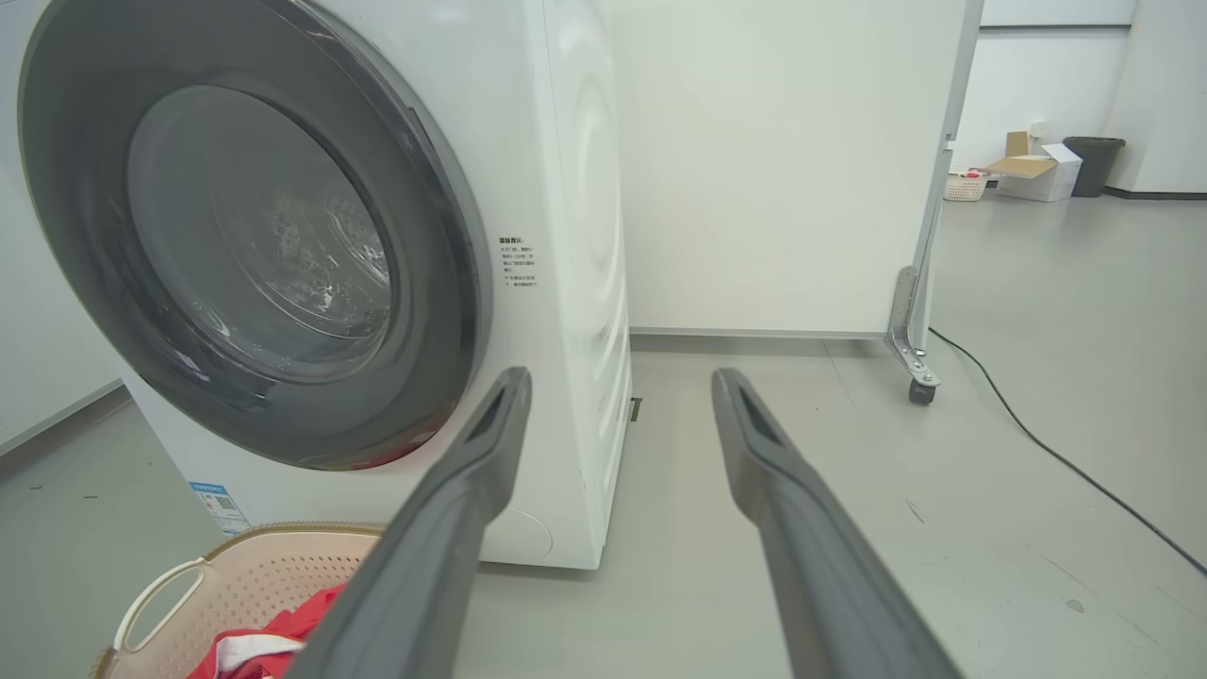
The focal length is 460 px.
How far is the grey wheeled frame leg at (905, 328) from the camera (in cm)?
100.9
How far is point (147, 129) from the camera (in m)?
0.360
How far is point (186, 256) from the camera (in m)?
0.448
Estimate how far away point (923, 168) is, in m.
0.861
